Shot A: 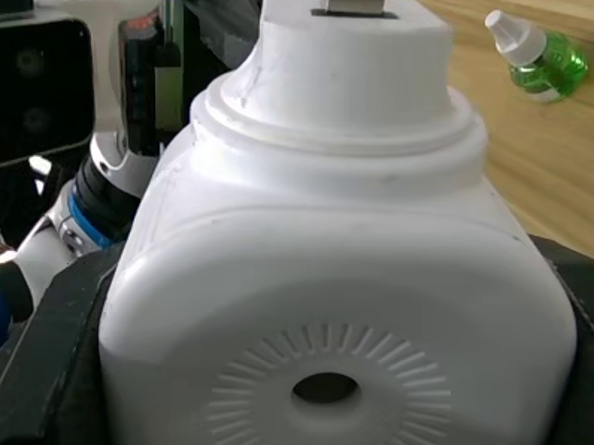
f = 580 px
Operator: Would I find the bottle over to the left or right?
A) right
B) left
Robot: A
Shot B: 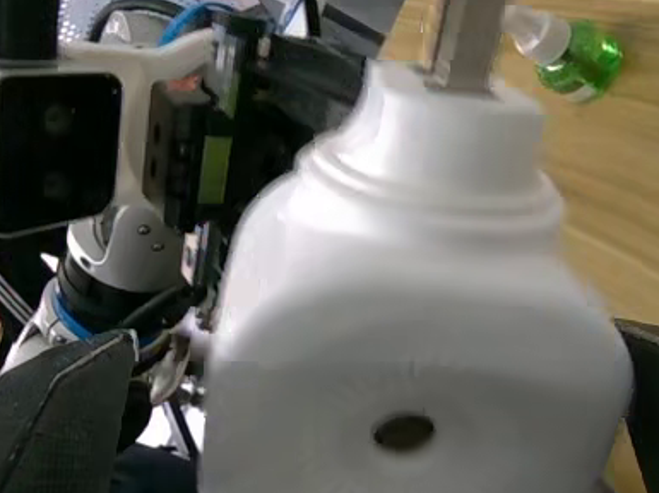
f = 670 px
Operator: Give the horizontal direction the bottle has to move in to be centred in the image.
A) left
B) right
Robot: A
